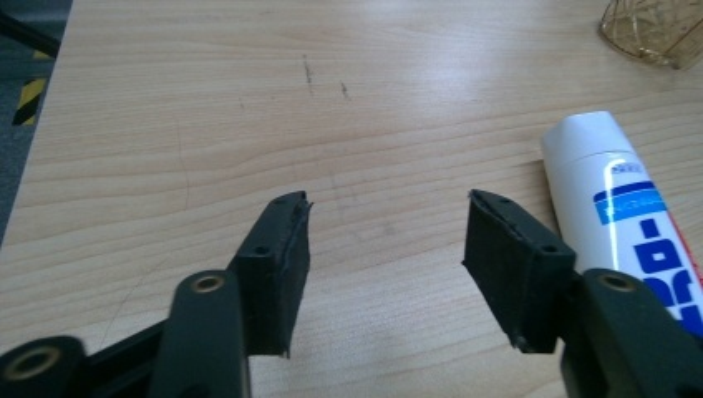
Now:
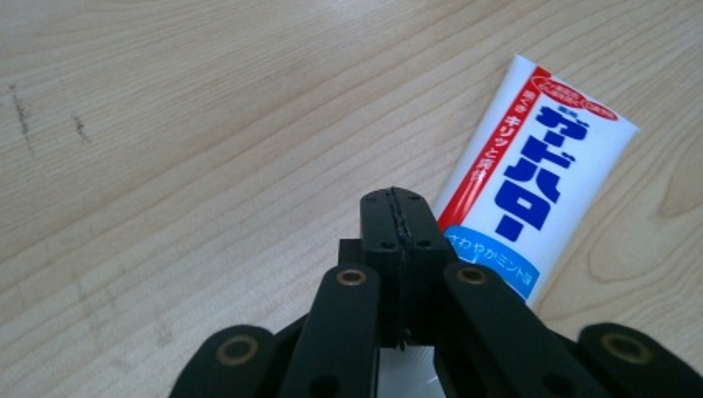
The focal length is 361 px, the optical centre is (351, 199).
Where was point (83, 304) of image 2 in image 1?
[334, 191]
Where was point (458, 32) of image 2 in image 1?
hidden
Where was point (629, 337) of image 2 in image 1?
on the gripper
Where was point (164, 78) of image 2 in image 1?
[404, 80]
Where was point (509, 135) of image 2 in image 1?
moved
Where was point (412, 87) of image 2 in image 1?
hidden
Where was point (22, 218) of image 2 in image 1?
[300, 128]
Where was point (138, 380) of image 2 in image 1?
[367, 250]
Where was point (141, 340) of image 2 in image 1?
[372, 226]
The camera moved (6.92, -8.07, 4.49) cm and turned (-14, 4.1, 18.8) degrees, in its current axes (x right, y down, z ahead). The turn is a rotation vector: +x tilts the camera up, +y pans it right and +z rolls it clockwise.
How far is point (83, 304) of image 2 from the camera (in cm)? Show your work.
Match in image 1: (334, 191)
Lens distortion: small
Without the rotation = (334, 191) rotated by (14, -4.1, -18.8) degrees = (291, 112)
Shift in x = 291 - 83 = 208 px
Pixels from centre = 291 - 351 = -60 px
Depth = (focal length * move right - pixels from centre * move ahead) / shift = (361 * 6.92 - (-60) * 4.49) / 208 = (2498.12 - (-269.4)) / 208 = 2767.52 / 208 = 13.3 cm
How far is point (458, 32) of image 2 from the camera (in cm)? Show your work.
Match in image 1: hidden, so can't triangulate
Depth ~ 17.8 cm
